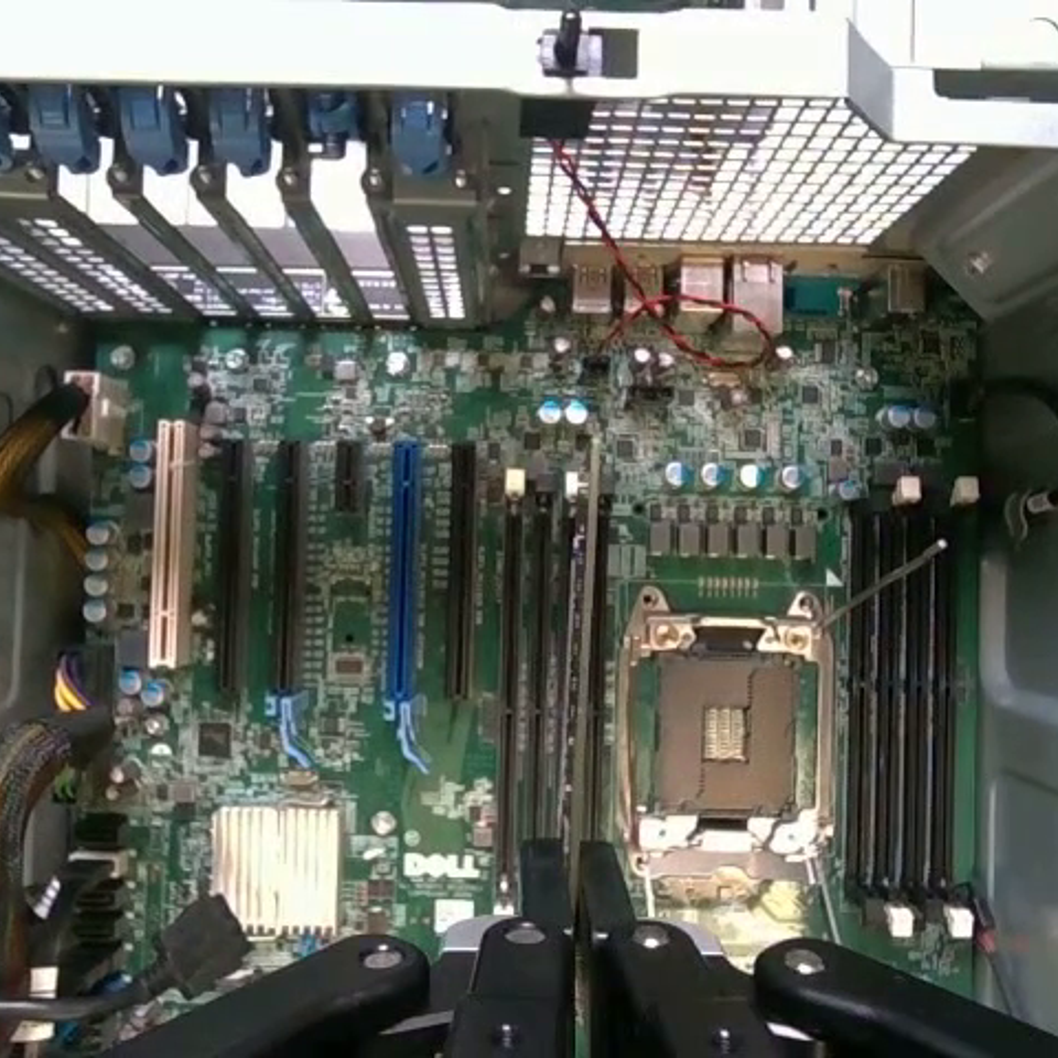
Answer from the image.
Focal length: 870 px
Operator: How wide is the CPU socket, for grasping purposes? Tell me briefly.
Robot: 78 mm wide.
